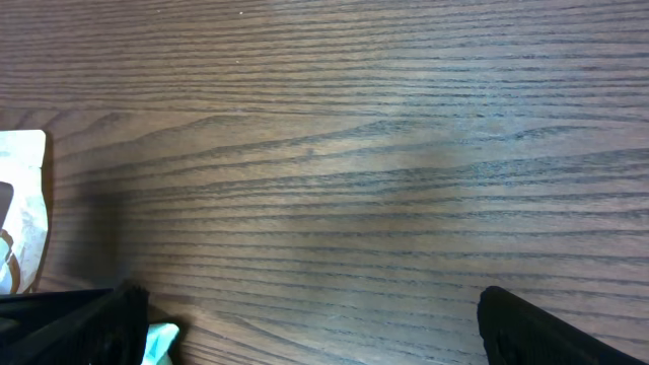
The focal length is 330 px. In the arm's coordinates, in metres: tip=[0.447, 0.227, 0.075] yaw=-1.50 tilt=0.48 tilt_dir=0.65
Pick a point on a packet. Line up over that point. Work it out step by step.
Packet: at (23, 213)
Going straight down, the gripper lands at: (364, 243)
Offset right in the image ~ -0.243 m
Offset up in the image ~ 0.006 m
Image right, in the arm's axes = (cos(yaw), sin(yaw)) = (cos(-1.50), sin(-1.50)) = (0.071, -0.997)
Image up, in the arm's axes = (-sin(yaw), cos(yaw)) = (0.997, 0.071)
Move = offset right * image right + offset up * image up = -0.243 * (0.071, -0.997) + 0.006 * (0.997, 0.071) = (-0.011, 0.243) m
New position = tip + move = (0.447, 0.227) + (-0.011, 0.243) = (0.436, 0.470) m
Length of the move = sqrt((-0.011)**2 + 0.243**2) = 0.243 m
Lined up to begin with (within 0.02 m)? 0.243 >= 0.02, so no
